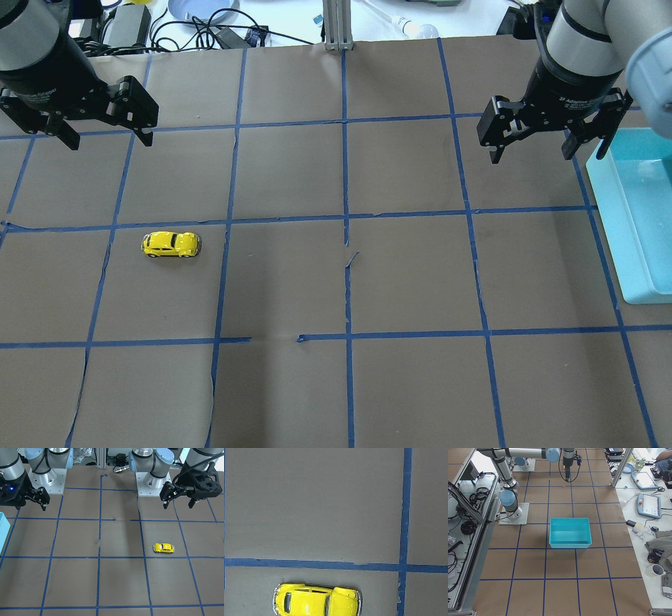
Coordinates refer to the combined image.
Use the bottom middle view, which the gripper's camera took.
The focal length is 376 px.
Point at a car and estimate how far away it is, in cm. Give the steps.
Position in the image: (319, 604)
Opposite edges: (273, 599), (360, 608)
Size in the image = √((360 - 273)² + (608 - 599)²) = 87 px
Physical size ≈ 11.2 cm
Depth = focal length · physical size / size in the image = 376 · 11.2 / 87 = 48.4 cm
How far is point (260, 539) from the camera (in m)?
0.497
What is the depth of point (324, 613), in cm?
46.6
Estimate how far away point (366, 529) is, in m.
0.491
